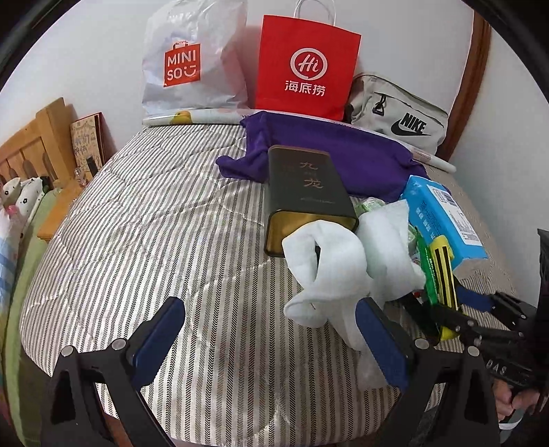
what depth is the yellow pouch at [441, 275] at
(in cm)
15.7 centimetres
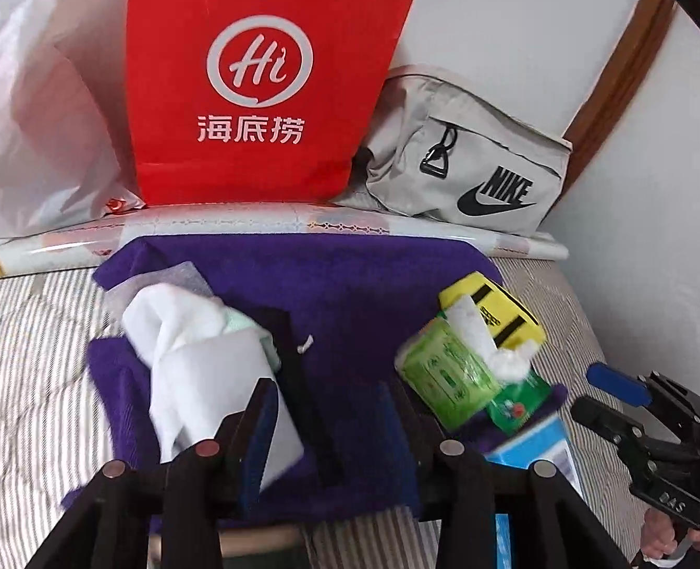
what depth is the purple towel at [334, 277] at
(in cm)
29.0 centimetres
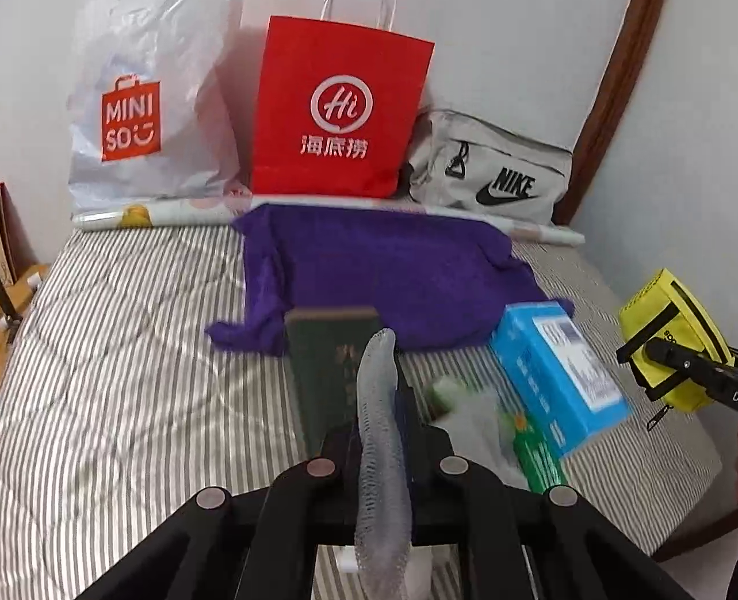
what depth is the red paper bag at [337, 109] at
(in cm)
43.5 centimetres
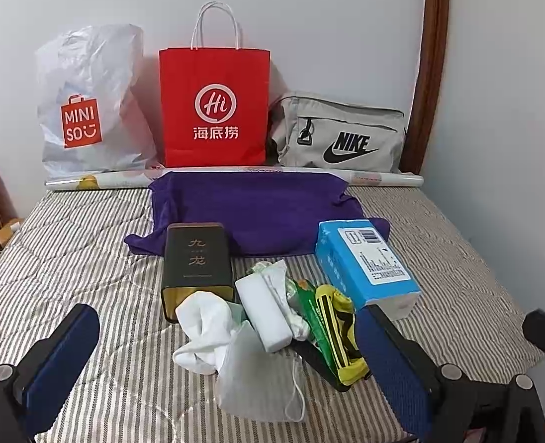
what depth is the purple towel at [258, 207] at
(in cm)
56.4 centimetres
